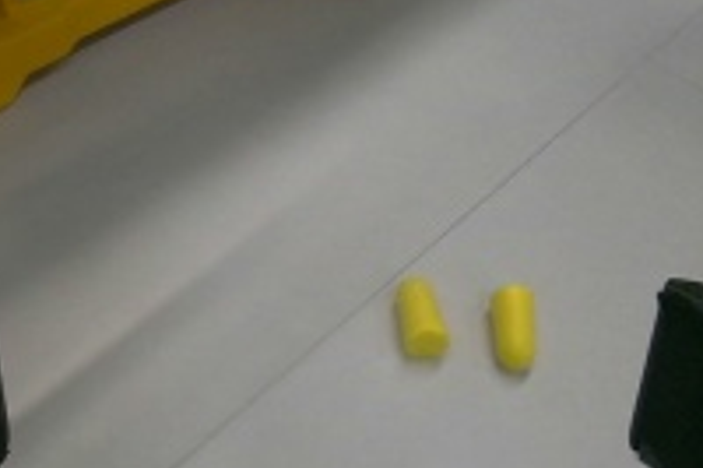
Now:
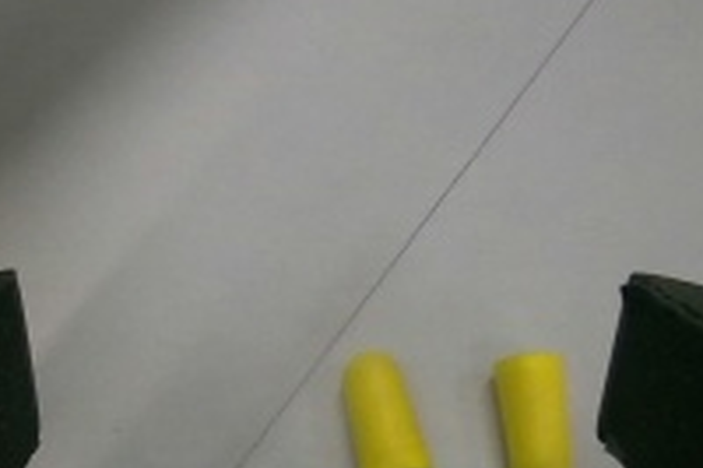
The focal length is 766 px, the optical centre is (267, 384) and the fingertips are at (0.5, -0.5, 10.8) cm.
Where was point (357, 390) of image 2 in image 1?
[404, 294]
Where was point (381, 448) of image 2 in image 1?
[417, 319]
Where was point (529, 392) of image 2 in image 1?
[509, 307]
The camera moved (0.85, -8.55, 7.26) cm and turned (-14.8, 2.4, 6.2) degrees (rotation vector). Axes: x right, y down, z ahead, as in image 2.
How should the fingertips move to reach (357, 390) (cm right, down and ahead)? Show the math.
Match in image 1: (404, 294)
Lens distortion: small
With the camera's turn undone = (404, 294) rotated by (14.8, -2.4, -6.2) degrees = (357, 70)
Disparity in y = 70 - 390 = -320 px
Pixels from centre = 70 - 384 = -314 px
Depth = (focal length * move down - pixels from centre * move ahead) / disparity = (766 * (-8.55) - (-314) * 7.26) / (-320) = (-6549.3 - (-2279.64)) / (-320) = -4269.66 / (-320) = 13.3 cm
Right of the camera = (x - centre x) * depth / focal length = (357 - 267) * 13.3 / 766 = 1.6 cm
Down from the camera = (y - centre y) * depth / focal length = (390 - 384) * 13.3 / 766 = 0.1 cm
Offset = (right, down, depth) - fingertips = (1.6, 0.1, 13.3) - (0.5, -0.5, 10.8) = (1.1, 0.6, 2.5) cm
If I closed now, would that point be between the fingertips? no
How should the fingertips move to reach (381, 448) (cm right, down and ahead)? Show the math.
Match in image 1: (417, 319)
Lens distortion: small
With the camera's turn undone = (417, 319) rotated by (14.8, -2.4, -6.2) degrees = (372, 97)
Disparity in y = 97 - 448 = -351 px
Pixels from centre = 97 - 384 = -287 px
Depth = (focal length * move down - pixels from centre * move ahead) / disparity = (766 * (-8.55) - (-287) * 7.26) / (-351) = (-6549.3 - (-2083.62)) / (-351) = -4465.68 / (-351) = 12.7 cm
Right of the camera = (x - centre x) * depth / focal length = (381 - 267) * 12.7 / 766 = 1.9 cm
Down from the camera = (y - centre y) * depth / focal length = (448 - 384) * 12.7 / 766 = 1.1 cm
Offset = (right, down, depth) - fingertips = (1.9, 1.1, 12.7) - (0.5, -0.5, 10.8) = (1.4, 1.6, 1.9) cm
If I closed now, would that point be between the fingertips? no
